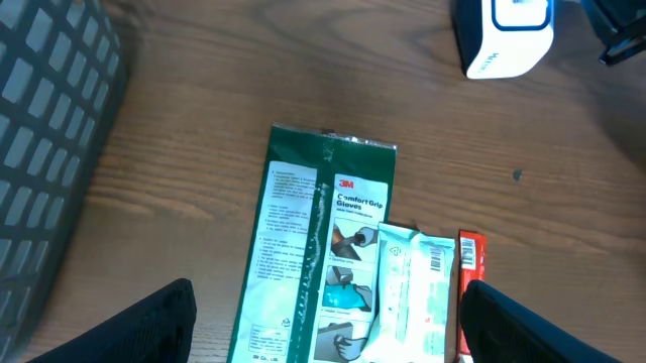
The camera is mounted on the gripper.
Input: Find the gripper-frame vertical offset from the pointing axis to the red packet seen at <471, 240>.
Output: 0.141 metres down
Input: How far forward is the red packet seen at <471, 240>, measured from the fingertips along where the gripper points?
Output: ~0.221 metres
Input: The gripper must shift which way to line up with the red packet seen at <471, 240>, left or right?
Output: right
